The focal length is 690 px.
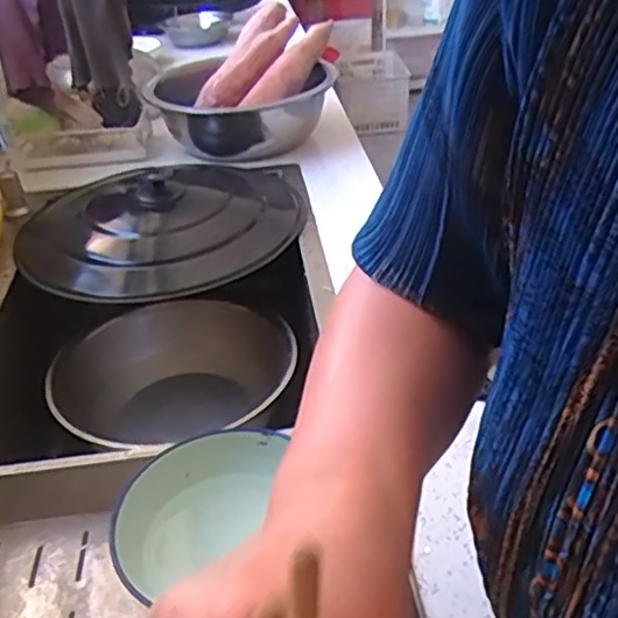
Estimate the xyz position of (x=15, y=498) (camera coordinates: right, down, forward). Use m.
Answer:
(-0.244, 0.158, 0.564)

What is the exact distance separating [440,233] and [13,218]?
0.829 metres

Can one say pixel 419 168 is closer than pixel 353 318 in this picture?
Yes

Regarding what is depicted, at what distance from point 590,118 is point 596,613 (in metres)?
0.172

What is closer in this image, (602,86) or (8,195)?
(602,86)

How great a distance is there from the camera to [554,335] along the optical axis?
0.241m

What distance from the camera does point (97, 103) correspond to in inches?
44.55

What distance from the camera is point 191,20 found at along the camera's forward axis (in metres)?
2.061

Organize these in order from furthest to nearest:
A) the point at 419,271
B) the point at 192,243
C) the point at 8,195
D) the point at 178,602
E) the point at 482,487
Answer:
the point at 8,195 > the point at 192,243 > the point at 419,271 > the point at 482,487 > the point at 178,602

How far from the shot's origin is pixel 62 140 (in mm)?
1149

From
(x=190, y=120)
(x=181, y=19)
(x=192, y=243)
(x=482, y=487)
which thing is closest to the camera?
(x=482, y=487)

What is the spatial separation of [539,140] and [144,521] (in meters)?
0.398

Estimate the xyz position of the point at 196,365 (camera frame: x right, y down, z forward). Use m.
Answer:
(-0.152, 0.077, 0.930)

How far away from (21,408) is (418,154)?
0.630 metres

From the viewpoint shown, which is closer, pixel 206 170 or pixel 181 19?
pixel 206 170

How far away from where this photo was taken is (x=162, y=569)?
0.499 metres

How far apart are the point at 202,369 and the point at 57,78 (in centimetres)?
69.9

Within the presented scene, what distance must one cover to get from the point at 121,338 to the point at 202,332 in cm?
10.8

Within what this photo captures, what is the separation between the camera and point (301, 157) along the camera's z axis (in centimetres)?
111.8

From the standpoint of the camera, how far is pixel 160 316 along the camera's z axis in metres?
0.948

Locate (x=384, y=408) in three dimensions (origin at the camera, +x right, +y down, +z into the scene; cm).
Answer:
(3.1, 4.1, 28.6)

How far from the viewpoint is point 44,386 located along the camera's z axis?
2.633ft

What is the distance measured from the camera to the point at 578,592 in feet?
0.834
